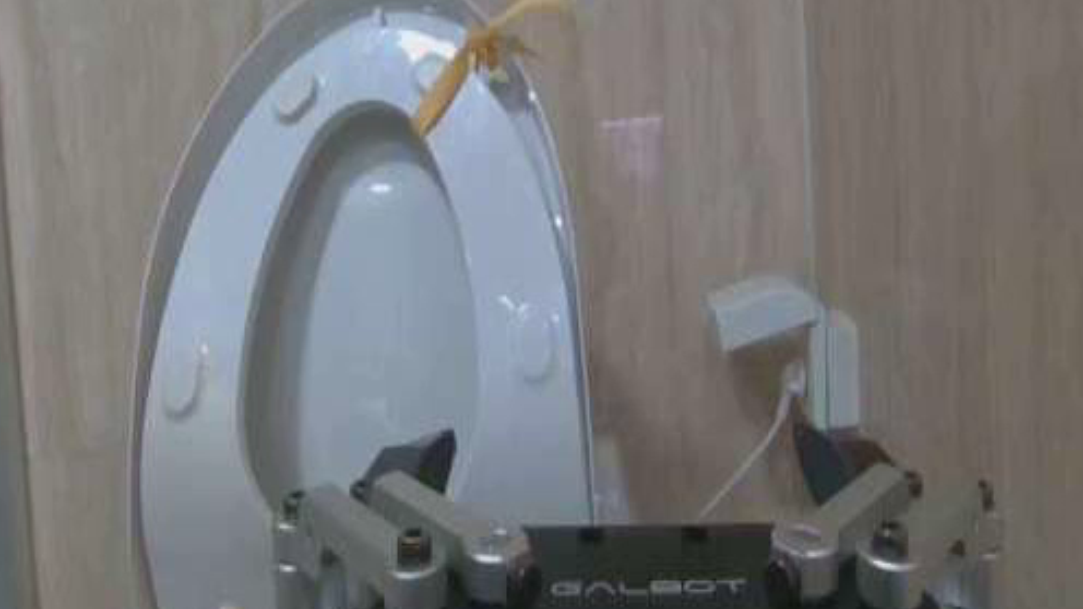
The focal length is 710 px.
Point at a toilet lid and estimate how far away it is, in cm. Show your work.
Pixel: (363, 289)
Opposite edges: (141, 337), (577, 307)
Size in the image = √((577 - 141)² + (337 - 307)²) = 437 px
Real size ≈ 37.9 cm
Depth = focal length × real size / size in the image = 710 × 37.9 / 437 = 61.6 cm
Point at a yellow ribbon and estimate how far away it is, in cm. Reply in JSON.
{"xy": [485, 42], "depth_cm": 65.5}
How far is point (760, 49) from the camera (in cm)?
97.0
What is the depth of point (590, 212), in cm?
97.1
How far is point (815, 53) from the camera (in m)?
0.93
